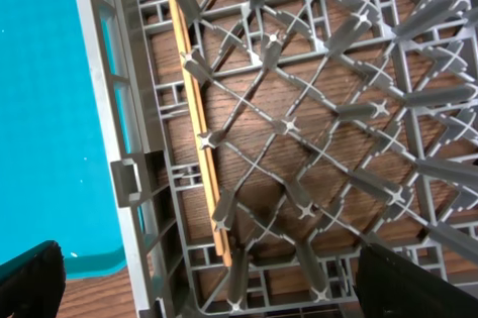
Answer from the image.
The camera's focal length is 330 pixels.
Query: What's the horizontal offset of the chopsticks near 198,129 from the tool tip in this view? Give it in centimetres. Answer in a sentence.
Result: Relative to the jaws, the side-to-side position of the chopsticks near 198,129 is 1.0 centimeters to the left.
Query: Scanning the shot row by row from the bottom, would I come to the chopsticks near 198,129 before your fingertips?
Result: No.
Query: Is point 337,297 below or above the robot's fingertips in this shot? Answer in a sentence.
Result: Point 337,297 appears below the robot's fingertips in the shot.
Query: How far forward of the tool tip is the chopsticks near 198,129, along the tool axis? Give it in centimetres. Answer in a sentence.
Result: The chopsticks near 198,129 lie ahead of the gripper tips, along the gripper axis, by 18.6 centimeters.
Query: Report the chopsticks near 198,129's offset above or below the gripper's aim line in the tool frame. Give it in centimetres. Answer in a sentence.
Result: The TCP, moving up or down in the gripper's own frame to center on the chopsticks near 198,129, needs to go 3.7 centimeters down.
